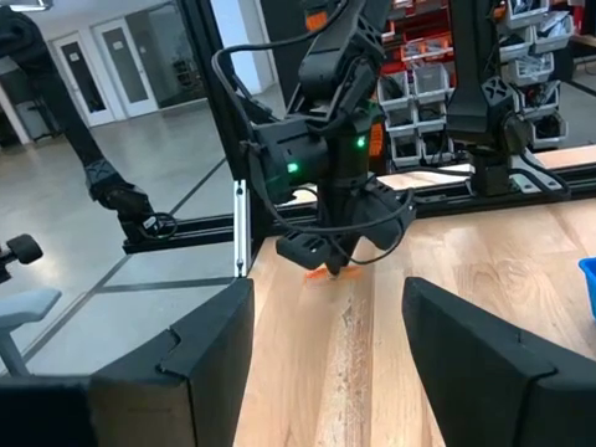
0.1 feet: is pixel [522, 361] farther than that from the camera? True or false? true
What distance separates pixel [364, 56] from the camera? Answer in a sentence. From the viewpoint of this photo, pixel [364, 56] is 1.3 feet away.
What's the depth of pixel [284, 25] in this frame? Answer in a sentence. From the viewpoint of this photo, pixel [284, 25] is 13.3 feet away.
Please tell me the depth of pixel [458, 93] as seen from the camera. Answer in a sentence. From where the picture was taken, pixel [458, 93] is about 1.7 feet away.
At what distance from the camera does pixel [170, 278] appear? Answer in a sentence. The photo places pixel [170, 278] at a depth of 7.5 feet.
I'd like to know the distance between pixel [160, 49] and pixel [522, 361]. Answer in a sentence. The distance separating pixel [160, 49] and pixel [522, 361] is roughly 18.7 feet.
